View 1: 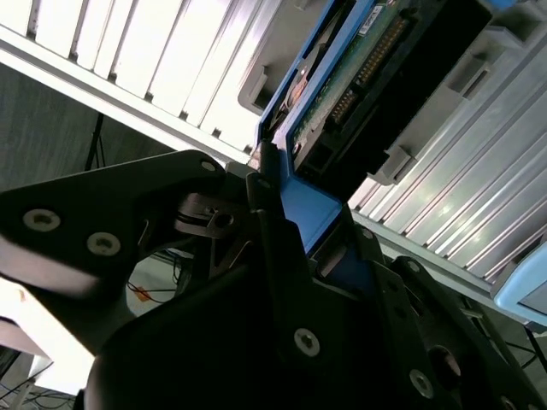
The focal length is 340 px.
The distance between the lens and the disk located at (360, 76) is 0.113m.
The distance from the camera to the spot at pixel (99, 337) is 0.064m.
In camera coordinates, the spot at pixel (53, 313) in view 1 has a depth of 0.064m.
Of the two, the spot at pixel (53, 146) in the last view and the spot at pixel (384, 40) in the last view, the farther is the spot at pixel (53, 146) in the last view.
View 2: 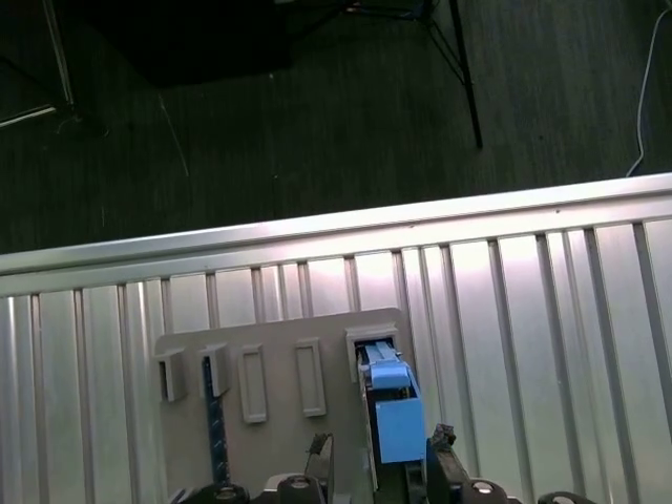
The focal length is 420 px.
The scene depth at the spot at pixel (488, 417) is 0.328m.
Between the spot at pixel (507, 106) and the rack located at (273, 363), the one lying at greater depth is the spot at pixel (507, 106).
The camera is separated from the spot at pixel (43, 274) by 0.356m.
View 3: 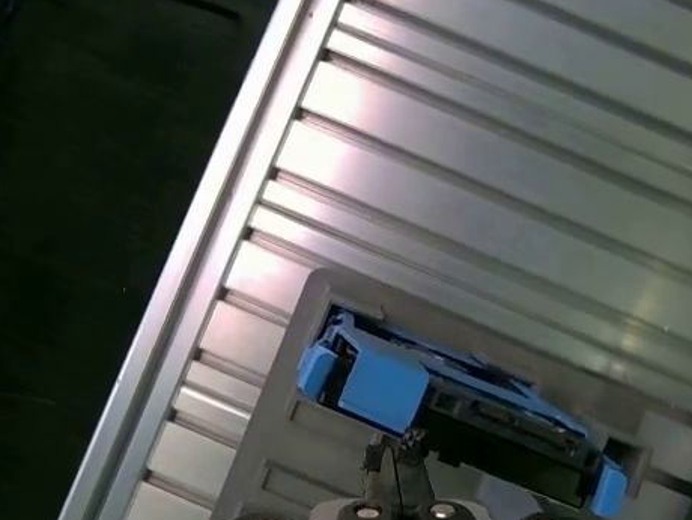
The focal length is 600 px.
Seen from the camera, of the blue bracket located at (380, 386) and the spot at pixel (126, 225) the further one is the spot at pixel (126, 225).
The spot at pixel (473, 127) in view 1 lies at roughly 0.376m from the camera.
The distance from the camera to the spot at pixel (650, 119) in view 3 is 0.353m.
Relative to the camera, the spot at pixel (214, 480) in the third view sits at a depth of 0.361m.
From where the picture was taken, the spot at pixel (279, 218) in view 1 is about 0.097m away.
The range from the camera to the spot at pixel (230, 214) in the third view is 0.360m.
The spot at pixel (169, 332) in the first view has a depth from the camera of 0.061m.
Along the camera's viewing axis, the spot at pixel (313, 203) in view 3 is 0.359m out.
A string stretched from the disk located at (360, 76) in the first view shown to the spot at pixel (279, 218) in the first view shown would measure 0.057m.
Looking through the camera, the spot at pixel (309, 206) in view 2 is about 1.139m away.
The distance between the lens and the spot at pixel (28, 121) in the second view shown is 1.019m.
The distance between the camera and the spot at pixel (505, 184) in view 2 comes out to 1.114m.
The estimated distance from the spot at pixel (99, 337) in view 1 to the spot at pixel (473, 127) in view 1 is 0.420m.
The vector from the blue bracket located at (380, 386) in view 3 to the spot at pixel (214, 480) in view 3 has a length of 0.202m.
